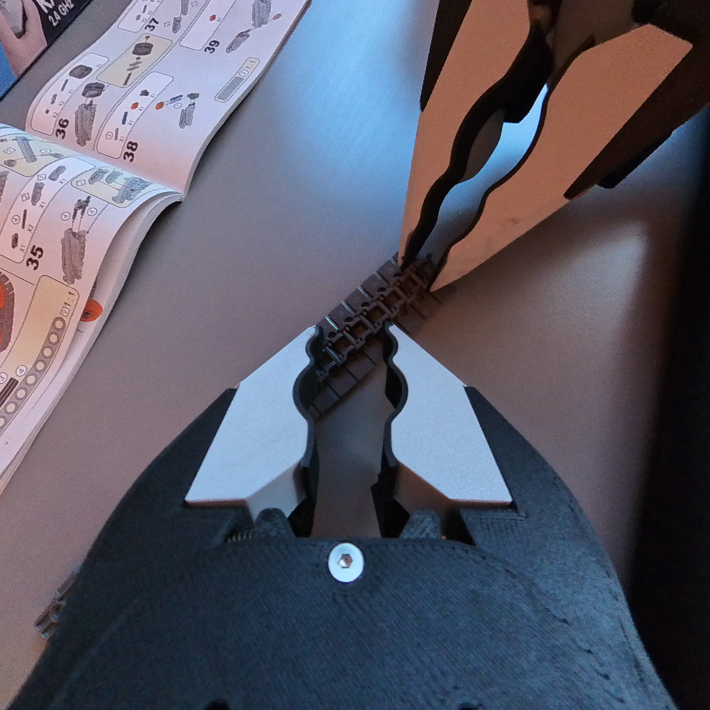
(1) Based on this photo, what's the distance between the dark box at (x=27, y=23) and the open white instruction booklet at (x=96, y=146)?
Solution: 0.11 m
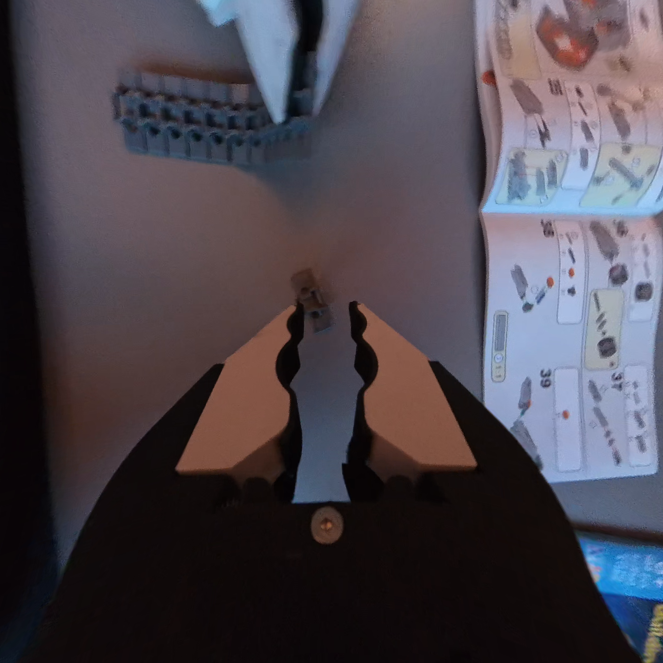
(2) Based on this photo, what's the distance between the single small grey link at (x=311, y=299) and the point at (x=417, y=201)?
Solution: 0.10 m
